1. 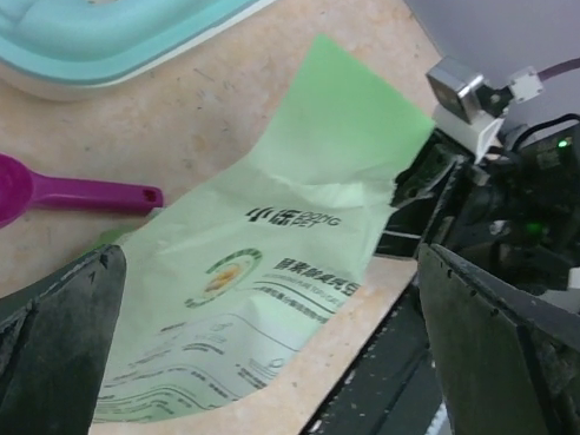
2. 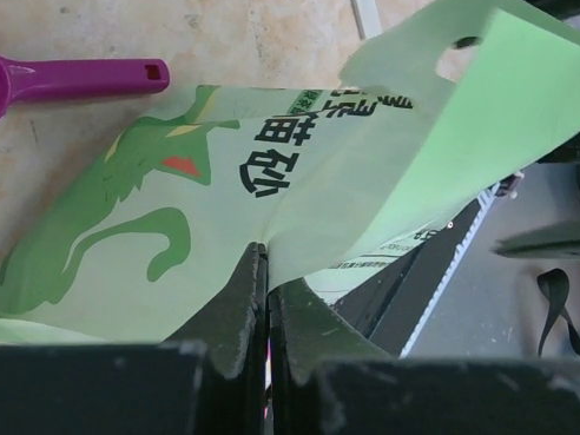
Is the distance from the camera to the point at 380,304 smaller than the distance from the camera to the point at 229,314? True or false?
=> False
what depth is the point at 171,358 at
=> Around 3.3 cm
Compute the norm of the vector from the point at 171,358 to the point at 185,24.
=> Around 38.7 cm
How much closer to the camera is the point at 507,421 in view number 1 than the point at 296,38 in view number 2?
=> 34.6 cm
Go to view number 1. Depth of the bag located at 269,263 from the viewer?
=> Around 29.9 cm
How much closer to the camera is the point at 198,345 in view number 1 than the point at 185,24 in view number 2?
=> 6.0 cm
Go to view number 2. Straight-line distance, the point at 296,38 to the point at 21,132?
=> Around 24.2 cm
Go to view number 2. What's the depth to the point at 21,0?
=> Around 31.1 cm
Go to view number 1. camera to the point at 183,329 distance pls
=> Around 29.8 cm
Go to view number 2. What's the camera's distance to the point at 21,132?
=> Around 31.9 cm
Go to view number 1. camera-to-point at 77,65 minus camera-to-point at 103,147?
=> Around -10.5 cm
